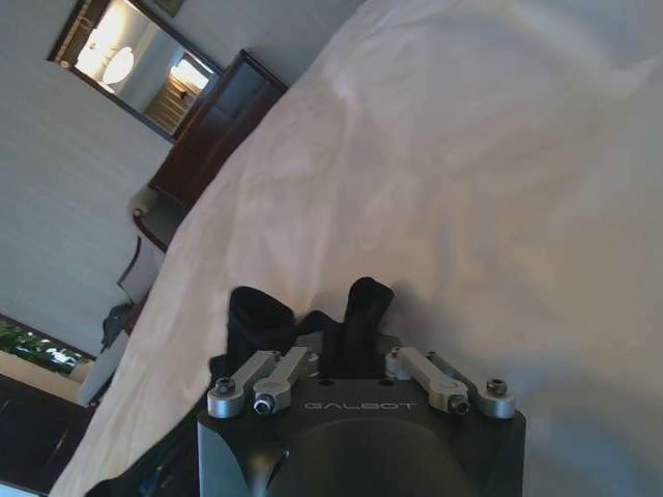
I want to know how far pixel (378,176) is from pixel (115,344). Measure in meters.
3.43 m.
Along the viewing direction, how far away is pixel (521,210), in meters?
0.19 m.
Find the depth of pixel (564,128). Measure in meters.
0.20 m.
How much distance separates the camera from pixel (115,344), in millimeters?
3187 mm.
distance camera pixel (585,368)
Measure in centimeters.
13 cm.
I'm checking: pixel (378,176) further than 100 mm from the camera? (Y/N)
Y.
